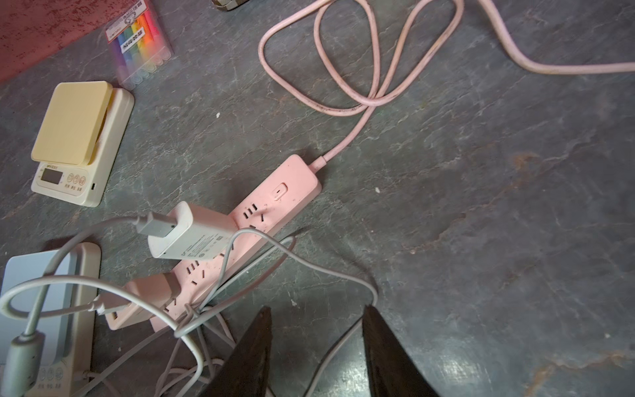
- which way to nudge the arm for the white charger block located at 197,240, left or right
- Left.
- How far does the camera sit from the white charger block located at 197,240? Roughly is fine.
- ~19 cm.
